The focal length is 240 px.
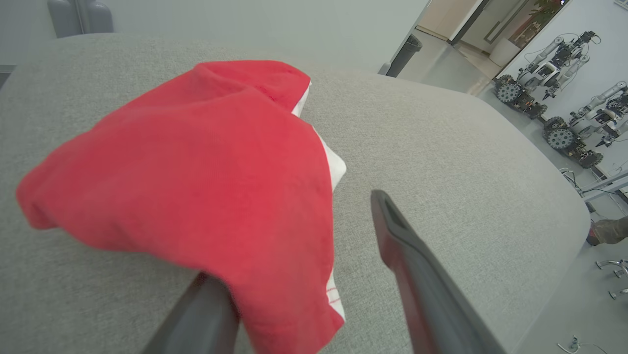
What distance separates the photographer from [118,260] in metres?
0.143

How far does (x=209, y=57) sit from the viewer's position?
0.976 ft

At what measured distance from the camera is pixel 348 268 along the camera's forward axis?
19.2cm

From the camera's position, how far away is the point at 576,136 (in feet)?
6.927

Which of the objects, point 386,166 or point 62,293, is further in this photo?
point 386,166

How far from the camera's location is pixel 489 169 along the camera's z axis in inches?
16.50

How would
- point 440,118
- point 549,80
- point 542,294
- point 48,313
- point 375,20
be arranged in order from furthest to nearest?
point 549,80
point 375,20
point 440,118
point 542,294
point 48,313

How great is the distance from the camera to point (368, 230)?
222mm

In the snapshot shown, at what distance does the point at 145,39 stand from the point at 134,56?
4.4 cm

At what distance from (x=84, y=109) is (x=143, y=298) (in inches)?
6.75

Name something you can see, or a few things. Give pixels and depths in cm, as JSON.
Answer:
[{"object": "bin", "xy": [403, 54], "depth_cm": 109.7}]

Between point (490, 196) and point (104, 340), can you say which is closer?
point (104, 340)

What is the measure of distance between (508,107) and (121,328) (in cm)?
322.4

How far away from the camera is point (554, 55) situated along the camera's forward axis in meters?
2.305

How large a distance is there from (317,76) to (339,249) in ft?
0.879

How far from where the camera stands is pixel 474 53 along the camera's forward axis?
349.9 centimetres

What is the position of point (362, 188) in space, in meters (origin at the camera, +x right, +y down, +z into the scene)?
(0.052, 0.013, 0.252)

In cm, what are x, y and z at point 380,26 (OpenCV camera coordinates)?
(24.7, -53.9, 86.4)
